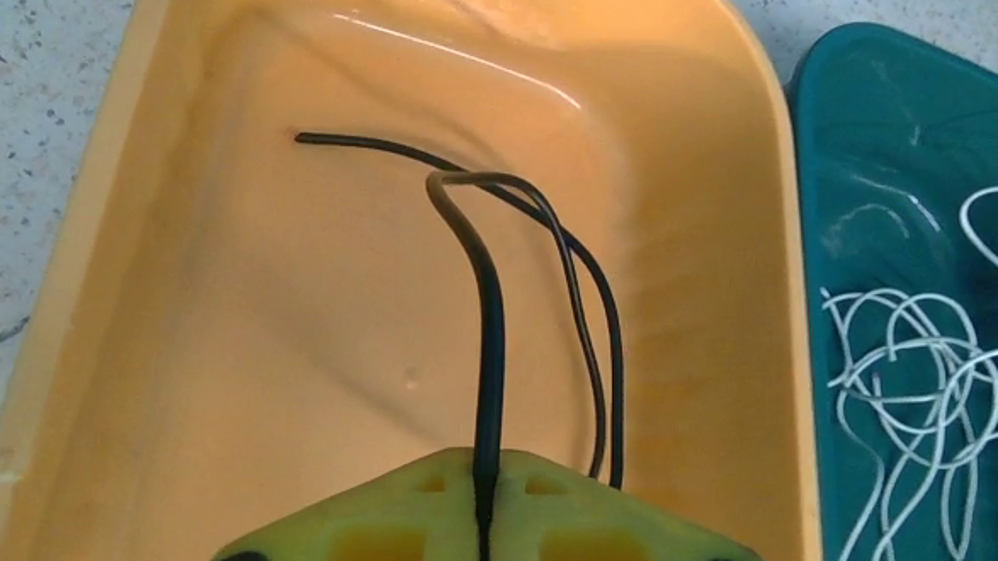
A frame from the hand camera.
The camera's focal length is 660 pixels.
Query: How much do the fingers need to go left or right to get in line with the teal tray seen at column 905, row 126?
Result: Right: 6.5 inches.
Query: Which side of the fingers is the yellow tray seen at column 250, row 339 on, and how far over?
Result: Left: 2.4 inches.
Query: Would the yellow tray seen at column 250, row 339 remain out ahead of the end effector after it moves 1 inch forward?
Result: Yep.
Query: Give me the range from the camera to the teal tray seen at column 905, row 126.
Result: 10.1 inches.
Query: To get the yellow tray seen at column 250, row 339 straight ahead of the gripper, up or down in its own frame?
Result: Down.
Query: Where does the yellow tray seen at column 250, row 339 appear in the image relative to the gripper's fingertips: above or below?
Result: Above.
